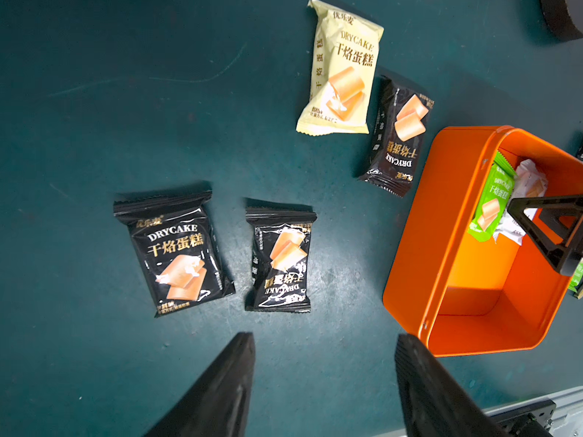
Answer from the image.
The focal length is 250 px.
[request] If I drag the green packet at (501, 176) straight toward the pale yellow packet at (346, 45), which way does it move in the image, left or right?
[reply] left
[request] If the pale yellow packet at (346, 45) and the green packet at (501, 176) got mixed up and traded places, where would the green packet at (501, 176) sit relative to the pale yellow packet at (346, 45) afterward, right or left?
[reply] left
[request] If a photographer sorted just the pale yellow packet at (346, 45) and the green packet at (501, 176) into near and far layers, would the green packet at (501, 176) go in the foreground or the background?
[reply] the background
